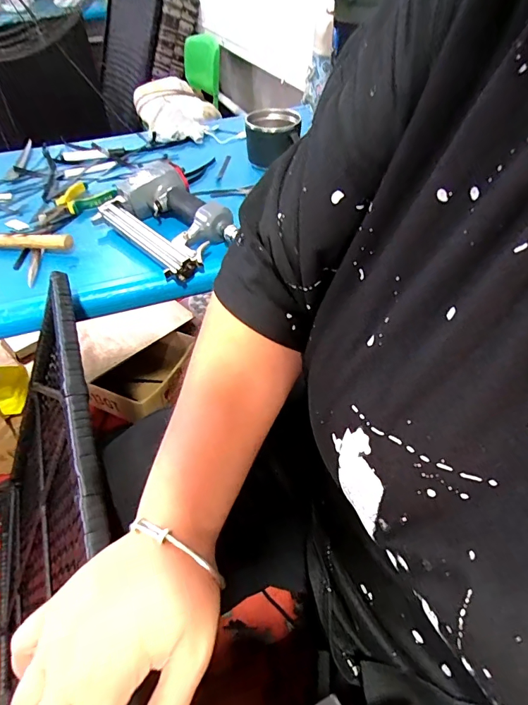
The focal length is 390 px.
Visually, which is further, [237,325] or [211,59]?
[211,59]

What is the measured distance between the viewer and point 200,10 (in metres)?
1.94

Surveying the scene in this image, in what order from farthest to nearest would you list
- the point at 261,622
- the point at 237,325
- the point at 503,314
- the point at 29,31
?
the point at 29,31
the point at 261,622
the point at 237,325
the point at 503,314

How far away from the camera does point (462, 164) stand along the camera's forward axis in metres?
0.16

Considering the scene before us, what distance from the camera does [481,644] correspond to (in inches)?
6.29

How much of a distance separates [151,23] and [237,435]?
2.37m

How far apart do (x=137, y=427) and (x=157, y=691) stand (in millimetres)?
218

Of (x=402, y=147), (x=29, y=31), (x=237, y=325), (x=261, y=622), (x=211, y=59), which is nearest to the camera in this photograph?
(x=402, y=147)

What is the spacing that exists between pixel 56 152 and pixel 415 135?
928 mm

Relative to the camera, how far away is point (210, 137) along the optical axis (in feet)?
3.01

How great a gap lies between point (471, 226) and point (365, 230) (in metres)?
0.06

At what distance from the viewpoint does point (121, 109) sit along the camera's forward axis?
213.9 centimetres

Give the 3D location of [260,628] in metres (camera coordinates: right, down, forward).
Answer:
(-0.007, 0.490, 0.687)

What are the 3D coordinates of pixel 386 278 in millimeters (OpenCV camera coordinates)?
(59, -36, 194)

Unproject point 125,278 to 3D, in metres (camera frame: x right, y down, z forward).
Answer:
(-0.196, -0.103, 0.555)

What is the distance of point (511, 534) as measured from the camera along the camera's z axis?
15.9 centimetres

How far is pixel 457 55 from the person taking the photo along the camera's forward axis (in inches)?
6.39

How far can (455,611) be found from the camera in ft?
0.55

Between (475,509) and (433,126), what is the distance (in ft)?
0.55

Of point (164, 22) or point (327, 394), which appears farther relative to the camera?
point (164, 22)

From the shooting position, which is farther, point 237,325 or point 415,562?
point 237,325

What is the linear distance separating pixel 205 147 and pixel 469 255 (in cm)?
87.3

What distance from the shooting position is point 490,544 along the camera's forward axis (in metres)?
0.16
